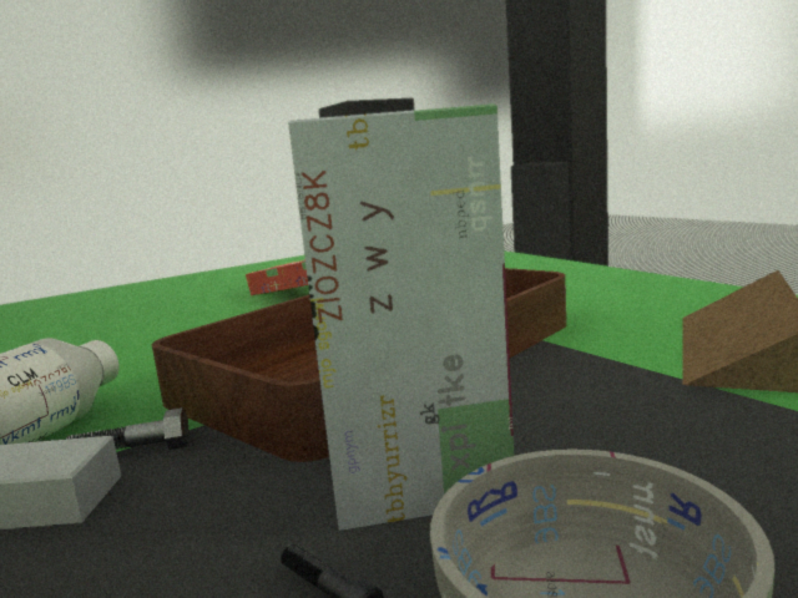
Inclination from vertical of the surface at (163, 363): 0 degrees
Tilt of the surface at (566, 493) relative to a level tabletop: 79 degrees
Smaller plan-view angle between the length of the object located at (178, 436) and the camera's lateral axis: 12 degrees
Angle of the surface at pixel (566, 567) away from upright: 90 degrees
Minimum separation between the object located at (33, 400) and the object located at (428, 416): 0.169 m
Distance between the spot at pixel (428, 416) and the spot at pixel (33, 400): 0.231 m
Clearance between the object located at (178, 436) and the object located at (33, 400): 0.024 m
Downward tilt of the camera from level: 13 degrees
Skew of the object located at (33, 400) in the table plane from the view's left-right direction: 71 degrees
